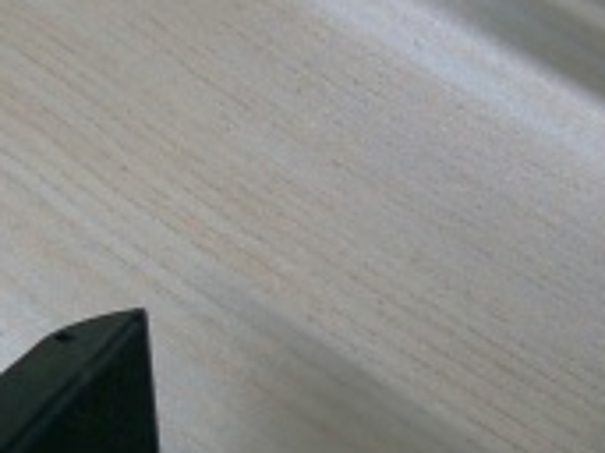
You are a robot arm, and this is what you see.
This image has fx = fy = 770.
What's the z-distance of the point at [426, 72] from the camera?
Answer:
12.8 centimeters
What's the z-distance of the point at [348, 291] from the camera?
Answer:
12.2 centimeters
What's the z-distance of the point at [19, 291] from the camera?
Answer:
13.2 centimeters
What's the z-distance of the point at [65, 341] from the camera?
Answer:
8.6 centimeters
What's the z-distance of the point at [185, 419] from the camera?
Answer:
12.2 centimeters
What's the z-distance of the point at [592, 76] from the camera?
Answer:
12.3 centimeters
